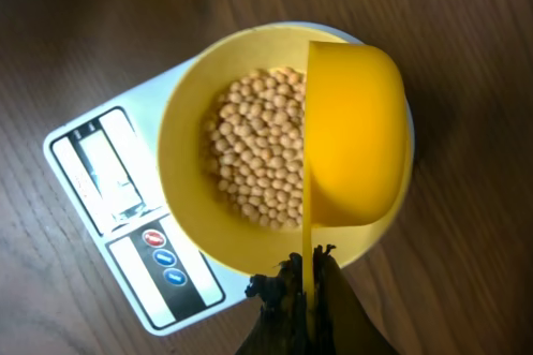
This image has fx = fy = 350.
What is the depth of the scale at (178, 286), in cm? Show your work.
Actual size ≈ 15.0 cm
Edges: (114, 98), (220, 310)
Size in the image = √((220 - 114)² + (310 - 98)²) = 237 px
Depth = focal length × actual size / size in the image = 350 × 15.0 / 237 = 22.2 cm
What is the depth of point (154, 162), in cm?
21.7
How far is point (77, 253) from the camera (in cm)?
23.8
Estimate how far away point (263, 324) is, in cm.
6.6
